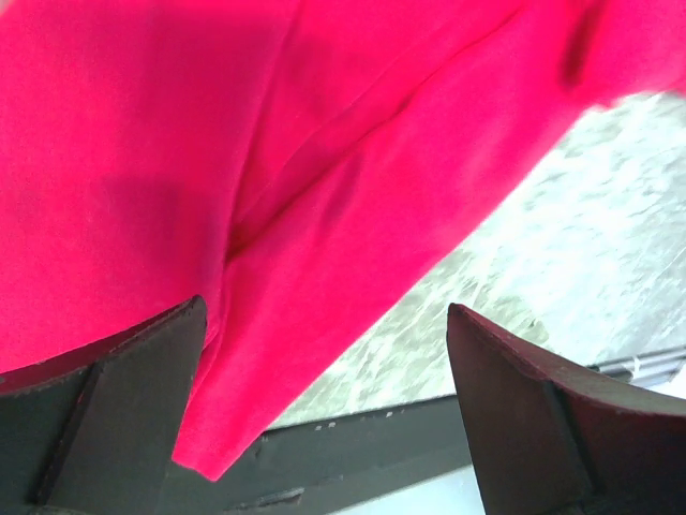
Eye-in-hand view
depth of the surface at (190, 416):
22.2 centimeters
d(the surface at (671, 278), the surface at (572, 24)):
36.8 centimeters
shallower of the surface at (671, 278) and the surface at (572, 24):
the surface at (572, 24)
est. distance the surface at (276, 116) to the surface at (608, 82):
18.4 centimeters
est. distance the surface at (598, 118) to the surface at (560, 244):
9.4 centimeters
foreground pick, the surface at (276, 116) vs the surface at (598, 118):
the surface at (276, 116)
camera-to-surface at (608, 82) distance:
22.5 centimeters
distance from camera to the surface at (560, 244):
31.6 centimeters
